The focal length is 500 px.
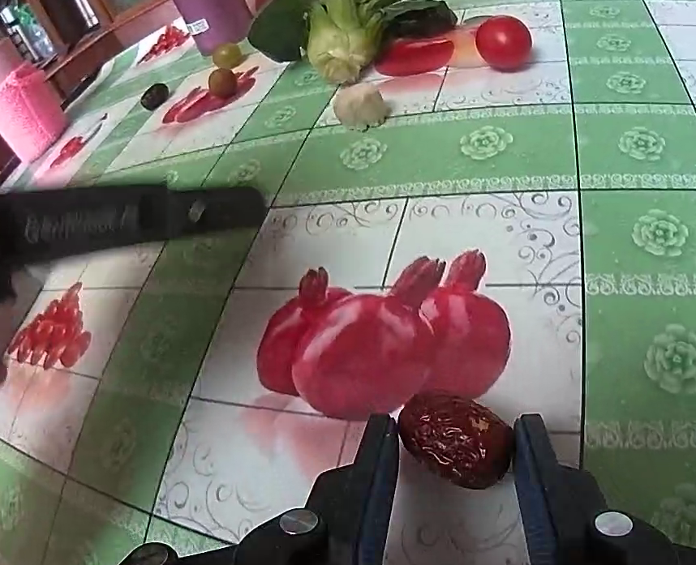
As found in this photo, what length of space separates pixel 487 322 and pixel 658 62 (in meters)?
0.179

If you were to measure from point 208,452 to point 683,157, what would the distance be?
0.208m

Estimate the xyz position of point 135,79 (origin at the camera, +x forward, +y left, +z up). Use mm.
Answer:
(515, 259, 234)

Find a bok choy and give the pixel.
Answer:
(340, 19)

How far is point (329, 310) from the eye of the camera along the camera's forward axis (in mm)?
177

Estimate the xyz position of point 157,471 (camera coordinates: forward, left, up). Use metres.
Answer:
(0.162, 0.071, -0.066)

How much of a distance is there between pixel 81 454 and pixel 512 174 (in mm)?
213

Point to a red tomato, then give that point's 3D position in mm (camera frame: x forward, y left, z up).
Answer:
(504, 43), at (224, -74, 123)

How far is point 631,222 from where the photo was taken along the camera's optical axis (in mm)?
150

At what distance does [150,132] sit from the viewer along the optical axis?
0.364 metres

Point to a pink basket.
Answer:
(19,108)

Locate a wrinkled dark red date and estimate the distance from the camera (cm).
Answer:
(455, 440), 11.5 cm

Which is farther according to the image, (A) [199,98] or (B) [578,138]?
(A) [199,98]

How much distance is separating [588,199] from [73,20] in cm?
179.1

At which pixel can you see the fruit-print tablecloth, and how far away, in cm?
(664, 148), 16.5 cm

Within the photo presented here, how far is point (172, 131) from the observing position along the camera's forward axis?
0.344m

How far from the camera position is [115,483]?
0.165 m

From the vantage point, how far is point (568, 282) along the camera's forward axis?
0.146m

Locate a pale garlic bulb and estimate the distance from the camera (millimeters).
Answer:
(360, 105), 247 millimeters

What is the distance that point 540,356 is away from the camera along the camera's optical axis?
0.135 meters

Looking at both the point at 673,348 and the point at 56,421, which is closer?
the point at 673,348

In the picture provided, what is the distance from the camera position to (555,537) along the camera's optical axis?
66mm

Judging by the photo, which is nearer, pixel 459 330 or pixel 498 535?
pixel 498 535
